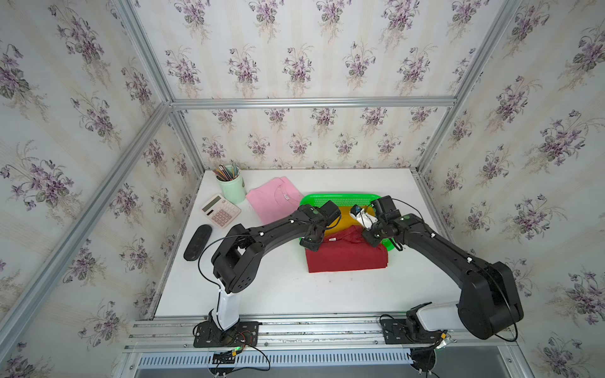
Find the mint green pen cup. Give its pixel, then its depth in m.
(233, 191), 1.046 m
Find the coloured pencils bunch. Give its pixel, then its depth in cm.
(222, 173), 102.5 cm
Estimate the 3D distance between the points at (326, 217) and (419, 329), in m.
0.41
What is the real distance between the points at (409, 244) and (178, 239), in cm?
93.9
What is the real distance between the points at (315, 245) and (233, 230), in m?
0.36
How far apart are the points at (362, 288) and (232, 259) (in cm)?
55.1
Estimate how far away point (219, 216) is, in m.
1.02
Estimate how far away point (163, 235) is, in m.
0.95
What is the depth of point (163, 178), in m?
0.96
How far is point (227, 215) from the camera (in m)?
1.03
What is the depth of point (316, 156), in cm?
122.6
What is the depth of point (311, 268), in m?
0.85
